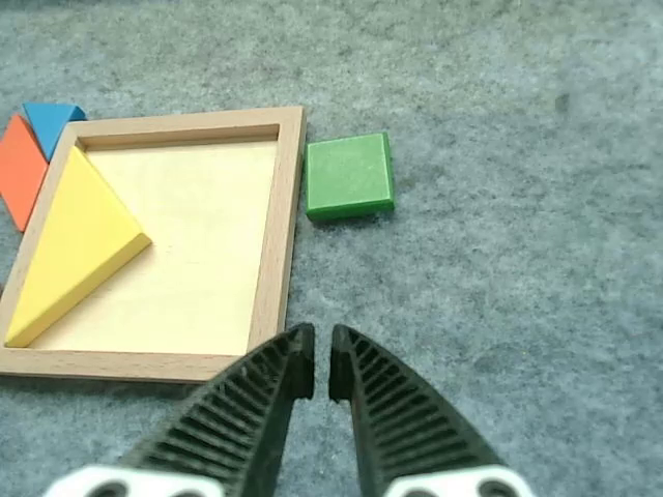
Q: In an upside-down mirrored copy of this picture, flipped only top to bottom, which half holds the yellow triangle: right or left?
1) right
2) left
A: 2)
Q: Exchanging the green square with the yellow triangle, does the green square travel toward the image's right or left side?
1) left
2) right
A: 1)
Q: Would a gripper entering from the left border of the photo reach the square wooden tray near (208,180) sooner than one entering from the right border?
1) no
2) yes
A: 2)
